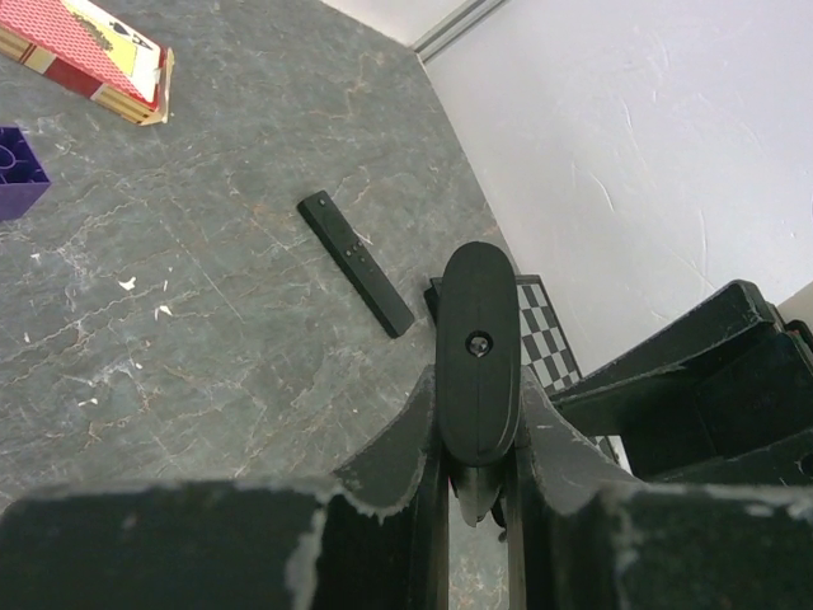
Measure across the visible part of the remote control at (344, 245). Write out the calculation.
Real size ≈ 14.9 cm
Edge pixels: (309, 197), (406, 330)
Apparent size = √((406 − 309)² + (330 − 197)²) = 165 px
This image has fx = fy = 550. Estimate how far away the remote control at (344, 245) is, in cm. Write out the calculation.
Distance from the camera = focal length × real size / apparent size = 550 × 14.9 / 165 = 49.7 cm
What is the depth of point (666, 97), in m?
0.776
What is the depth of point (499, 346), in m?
0.096
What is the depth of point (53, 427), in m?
0.265
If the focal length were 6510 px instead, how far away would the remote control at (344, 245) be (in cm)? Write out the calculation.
Distance from the camera = focal length × real size / apparent size = 6510 × 14.9 / 165 = 587.9 cm
